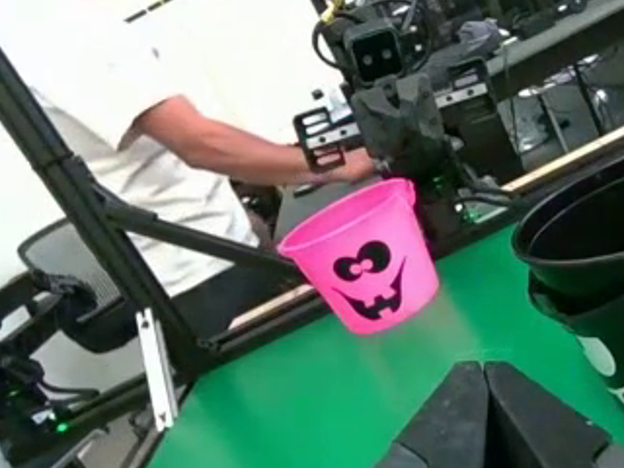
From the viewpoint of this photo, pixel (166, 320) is thirty-two inches away.
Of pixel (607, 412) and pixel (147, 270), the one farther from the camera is pixel (147, 270).
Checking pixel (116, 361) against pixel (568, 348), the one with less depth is pixel (568, 348).
